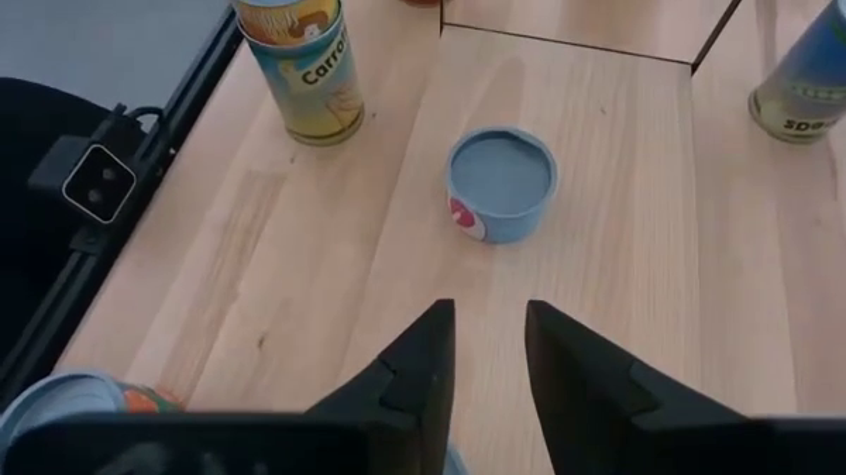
(1) If the gripper were to line up with the short salmon can @ (66, 395), would it shift left or right?
Solution: left
(2) Quick one: depth of the short salmon can @ (66, 395)? (Unit: cm)
Solution: 23.2
(3) Forward gap along the tool axis between gripper tips and the small can @ (284, 19)? (Unit: cm)
Solution: 19.9
(4) What two moves in the plane at right angles to the fingers would put the TCP in line with the small can @ (284, 19)? (Unit: cm)
Solution: left by 10.7; up by 8.8
